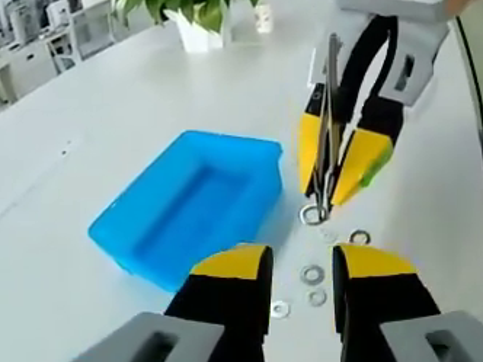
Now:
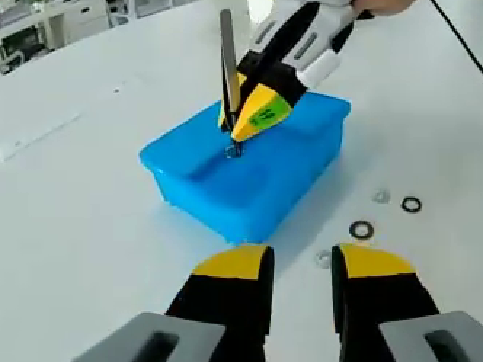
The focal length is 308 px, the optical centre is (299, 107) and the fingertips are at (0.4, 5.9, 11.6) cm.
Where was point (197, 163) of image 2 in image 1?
[145, 227]
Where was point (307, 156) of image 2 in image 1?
[248, 204]
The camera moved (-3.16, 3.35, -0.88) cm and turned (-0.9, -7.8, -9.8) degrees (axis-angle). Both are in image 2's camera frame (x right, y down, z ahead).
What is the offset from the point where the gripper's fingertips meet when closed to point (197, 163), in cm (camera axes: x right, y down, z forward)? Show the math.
Same point in image 1: (145, 227)
Lens distortion: too large to triangulate
Depth by eye ≈ 28.5 cm
Right of the camera ≈ -10.0 cm
Down from the camera ≈ 5.5 cm
Offset = (right, down, depth) - fingertips = (-10.0, 5.5, 28.5) - (0.4, 5.9, 11.6) = (-10.4, -0.4, 16.9) cm
If I closed now, would that point be between the fingertips? no
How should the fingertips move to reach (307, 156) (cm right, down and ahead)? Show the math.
Same point in image 1: (248, 204)
Lens distortion: too large to triangulate
Depth by eye ≈ 24.3 cm
Right of the camera = (x - centre x) · depth / focal length = (307 - 299) · 24.3 / 308 = 0.6 cm
Down from the camera = (y - centre y) · depth / focal length = (156 - 107) · 24.3 / 308 = 3.9 cm
Offset = (right, down, depth) - fingertips = (0.6, 3.9, 24.3) - (0.4, 5.9, 11.6) = (0.2, -2.0, 12.7) cm
If I closed now, would that point be between the fingertips? no
